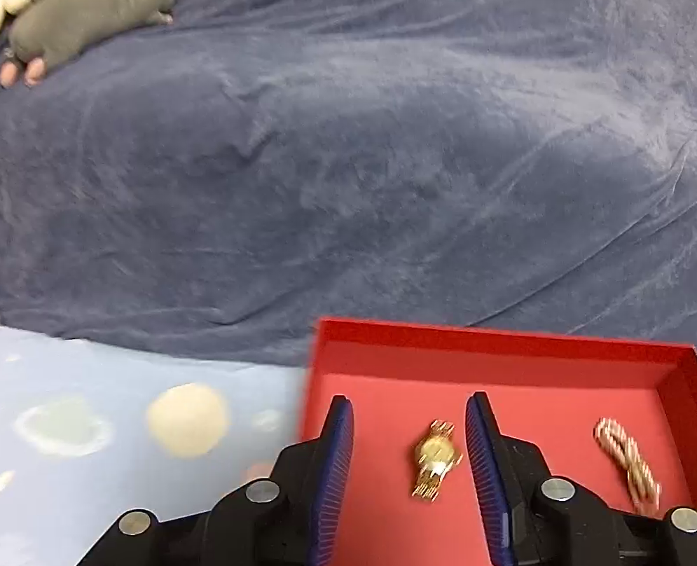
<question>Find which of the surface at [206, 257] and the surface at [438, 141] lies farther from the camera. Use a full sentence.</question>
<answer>Seen from the camera, of the surface at [206, 257] and the surface at [438, 141] the further one is the surface at [206, 257].</answer>
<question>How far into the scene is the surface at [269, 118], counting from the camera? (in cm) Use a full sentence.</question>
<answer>The distance from the camera to the surface at [269, 118] is 60.6 cm.</answer>
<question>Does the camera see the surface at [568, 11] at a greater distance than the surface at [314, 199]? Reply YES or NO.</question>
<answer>YES</answer>
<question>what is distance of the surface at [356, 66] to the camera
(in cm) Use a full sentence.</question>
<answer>Measured from the camera, the surface at [356, 66] is 65.4 cm away.</answer>
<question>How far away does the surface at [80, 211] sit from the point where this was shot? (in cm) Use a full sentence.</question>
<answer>The camera sees the surface at [80, 211] at a depth of 69.5 cm.</answer>
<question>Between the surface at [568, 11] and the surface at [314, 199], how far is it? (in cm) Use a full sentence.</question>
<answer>From the surface at [314, 199] to the surface at [568, 11] it is 74.3 cm.</answer>
